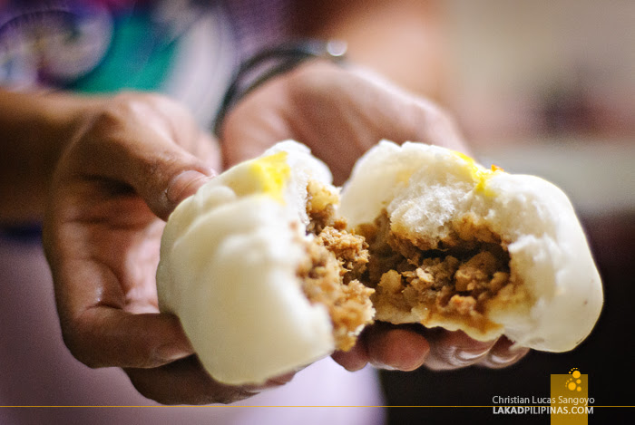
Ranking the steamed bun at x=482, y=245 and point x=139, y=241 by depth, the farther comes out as point x=139, y=241.
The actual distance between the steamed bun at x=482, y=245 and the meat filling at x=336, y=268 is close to 5.4 centimeters.
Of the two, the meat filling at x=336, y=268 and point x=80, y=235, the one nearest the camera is the meat filling at x=336, y=268.
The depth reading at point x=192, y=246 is 20.4 centimeters.
